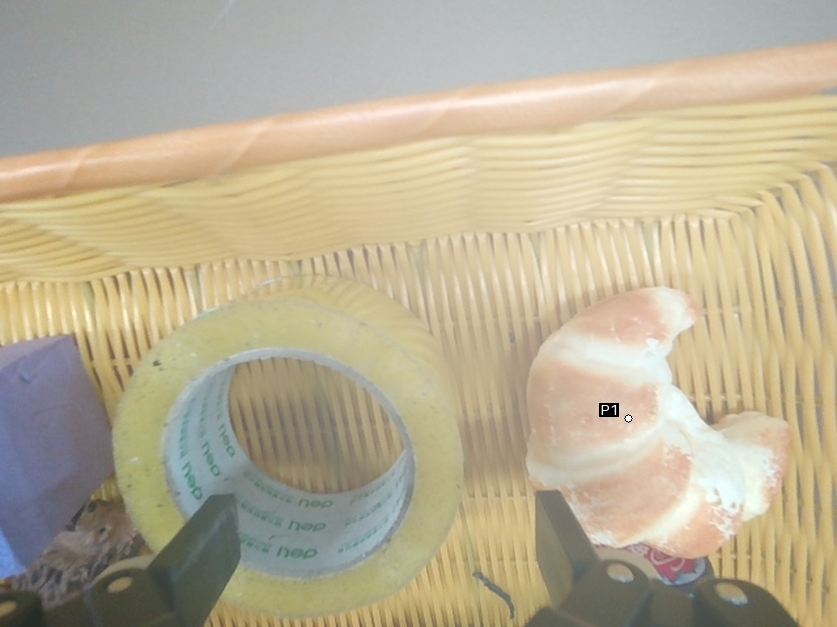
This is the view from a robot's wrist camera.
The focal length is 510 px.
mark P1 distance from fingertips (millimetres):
81
